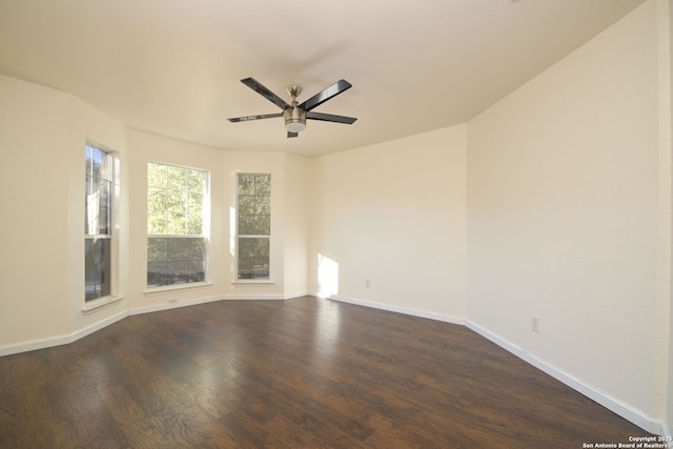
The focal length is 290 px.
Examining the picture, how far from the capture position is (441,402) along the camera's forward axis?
2.04 meters

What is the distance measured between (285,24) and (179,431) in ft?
8.71

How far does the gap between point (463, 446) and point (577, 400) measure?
1109 mm

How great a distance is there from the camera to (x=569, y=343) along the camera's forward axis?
2.24 m

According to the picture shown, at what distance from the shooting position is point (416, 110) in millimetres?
3301

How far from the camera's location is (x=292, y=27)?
6.33ft

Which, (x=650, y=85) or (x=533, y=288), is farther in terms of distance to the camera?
(x=533, y=288)

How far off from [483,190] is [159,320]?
4.48 metres

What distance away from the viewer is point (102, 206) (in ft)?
12.1

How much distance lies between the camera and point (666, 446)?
1.58m

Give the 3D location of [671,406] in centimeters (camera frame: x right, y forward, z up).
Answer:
(189, 161, -102)

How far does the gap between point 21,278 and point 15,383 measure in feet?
3.52

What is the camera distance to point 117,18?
1857 millimetres

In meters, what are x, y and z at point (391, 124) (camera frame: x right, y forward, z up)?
(0.72, 3.75, 1.31)

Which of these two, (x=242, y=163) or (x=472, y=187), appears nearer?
(x=472, y=187)

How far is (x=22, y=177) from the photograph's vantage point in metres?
2.81

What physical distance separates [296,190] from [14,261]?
3602 mm

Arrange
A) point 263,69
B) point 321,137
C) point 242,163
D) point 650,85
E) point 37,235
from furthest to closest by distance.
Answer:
point 242,163 > point 321,137 > point 37,235 > point 263,69 > point 650,85

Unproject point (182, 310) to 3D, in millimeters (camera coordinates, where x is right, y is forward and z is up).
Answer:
(-2329, 4320, -1303)

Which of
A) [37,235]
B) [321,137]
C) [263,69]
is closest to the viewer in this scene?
[263,69]

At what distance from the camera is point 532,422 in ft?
6.02

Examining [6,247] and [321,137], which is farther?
[321,137]

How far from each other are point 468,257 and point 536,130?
169 centimetres
